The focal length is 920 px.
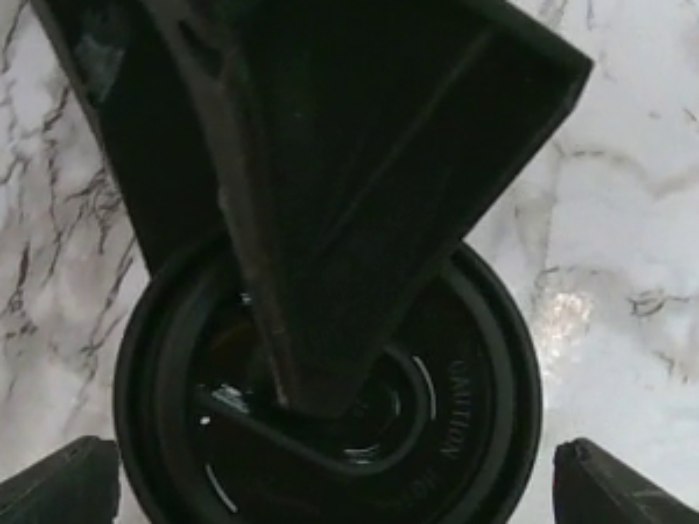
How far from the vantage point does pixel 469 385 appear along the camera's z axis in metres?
0.18

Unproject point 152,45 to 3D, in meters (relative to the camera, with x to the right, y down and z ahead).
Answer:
(-0.040, -0.043, 0.189)

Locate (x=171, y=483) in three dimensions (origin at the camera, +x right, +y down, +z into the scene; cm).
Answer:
(-3.4, 4.3, 17.3)

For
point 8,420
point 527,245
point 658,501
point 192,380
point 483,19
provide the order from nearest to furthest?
point 658,501 < point 483,19 < point 192,380 < point 8,420 < point 527,245

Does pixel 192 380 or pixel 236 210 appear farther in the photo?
pixel 192 380

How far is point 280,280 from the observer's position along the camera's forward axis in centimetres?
15.2

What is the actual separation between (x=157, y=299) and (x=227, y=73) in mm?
71

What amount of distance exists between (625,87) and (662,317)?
3.21 inches

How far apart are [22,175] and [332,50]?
17.3 cm

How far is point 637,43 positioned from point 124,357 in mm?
227

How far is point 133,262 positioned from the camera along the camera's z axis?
282 mm

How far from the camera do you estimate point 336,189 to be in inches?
5.91

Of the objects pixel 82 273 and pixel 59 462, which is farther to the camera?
pixel 82 273

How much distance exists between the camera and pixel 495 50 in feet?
0.47

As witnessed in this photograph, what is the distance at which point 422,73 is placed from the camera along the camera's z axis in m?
0.14

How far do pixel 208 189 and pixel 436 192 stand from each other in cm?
7.0

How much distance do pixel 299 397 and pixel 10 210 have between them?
151 mm

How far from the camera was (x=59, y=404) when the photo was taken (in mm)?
270

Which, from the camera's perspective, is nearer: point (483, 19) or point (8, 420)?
point (483, 19)

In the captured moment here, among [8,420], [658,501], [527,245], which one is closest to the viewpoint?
[658,501]

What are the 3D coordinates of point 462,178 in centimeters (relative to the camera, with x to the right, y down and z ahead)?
(1.9, -1.4, 15.6)

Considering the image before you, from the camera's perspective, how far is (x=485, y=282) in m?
0.19

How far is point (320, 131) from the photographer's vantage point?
144mm
